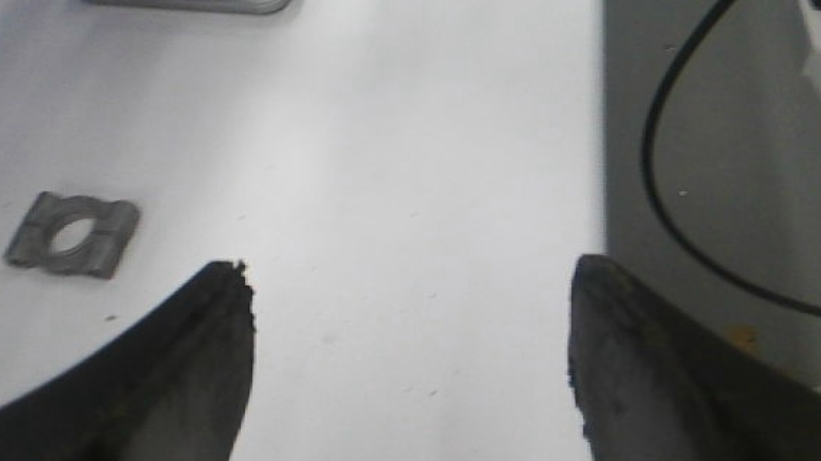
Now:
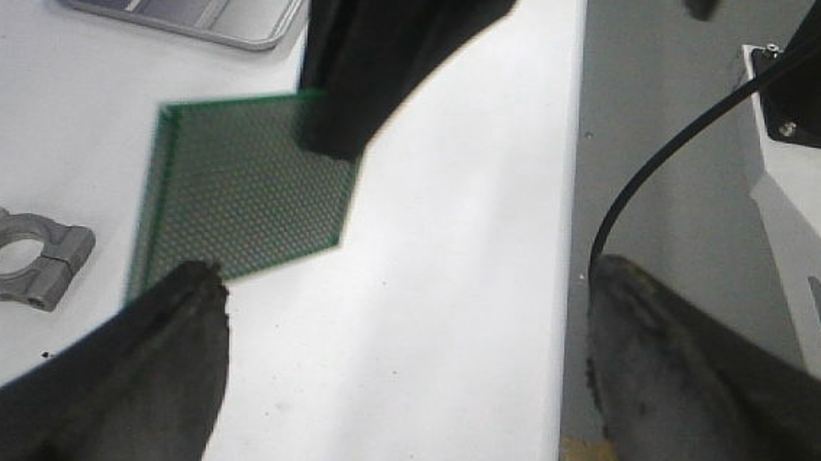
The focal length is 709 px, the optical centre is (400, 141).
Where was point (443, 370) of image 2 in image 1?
[478, 287]
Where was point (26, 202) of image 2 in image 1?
[74, 185]
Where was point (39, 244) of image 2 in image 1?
[91, 221]
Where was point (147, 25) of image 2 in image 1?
[164, 6]
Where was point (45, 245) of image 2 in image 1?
[96, 221]
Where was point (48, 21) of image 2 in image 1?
[73, 19]
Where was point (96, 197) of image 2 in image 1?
[137, 173]
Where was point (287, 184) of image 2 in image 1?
moved
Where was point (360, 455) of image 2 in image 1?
[406, 375]
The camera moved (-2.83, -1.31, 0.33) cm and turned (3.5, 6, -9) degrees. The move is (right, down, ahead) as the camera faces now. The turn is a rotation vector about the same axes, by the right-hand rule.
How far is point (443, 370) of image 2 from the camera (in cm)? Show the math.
In image 1: (478, 287)
Lens distortion: small
Corrected for the turn = (478, 287) rotated by (-3.5, -6, 9) degrees = (377, 337)
Parallax in x = 377 - 443 = -66 px
Pixels from centre = 377 - 400 = -23 px
Depth = (focal length * move right - pixels from centre * move ahead) / parallax = (709 * (-2.83) - (-23) * 0.33) / (-66) = (-2006.47 - (-7.59)) / (-66) = -1998.88 / (-66) = 30.3 cm
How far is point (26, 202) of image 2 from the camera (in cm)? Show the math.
In image 1: (74, 185)
Lens distortion: small
Corrected for the turn = (74, 185) rotated by (-3.5, -6, 9) degrees = (-29, 171)
Parallax in x = -29 - 26 = -55 px
Pixels from centre = -29 - 400 = -429 px
Depth = (focal length * move right - pixels from centre * move ahead) / parallax = (709 * (-2.83) - (-429) * 0.33) / (-55) = (-2006.47 - (-141.57)) / (-55) = -1864.9 / (-55) = 33.9 cm
